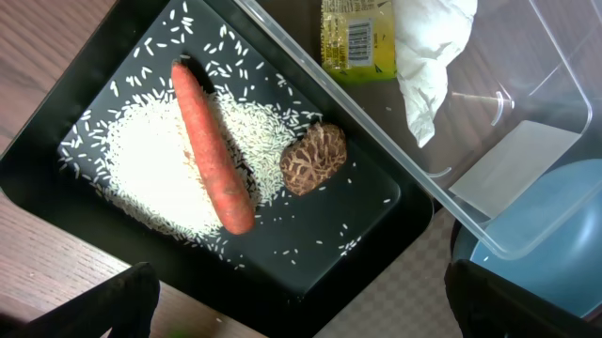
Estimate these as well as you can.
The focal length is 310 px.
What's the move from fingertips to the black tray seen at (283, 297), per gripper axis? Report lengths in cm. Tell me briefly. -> 1.9 centimeters to the left, 17.9 centimeters down and 14.9 centimeters forward.
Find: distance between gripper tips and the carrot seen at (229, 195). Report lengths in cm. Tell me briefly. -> Around 14.5 centimeters to the carrot.
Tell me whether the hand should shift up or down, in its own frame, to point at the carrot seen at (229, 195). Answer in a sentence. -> Move the gripper down.
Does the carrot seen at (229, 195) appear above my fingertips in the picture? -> Yes.
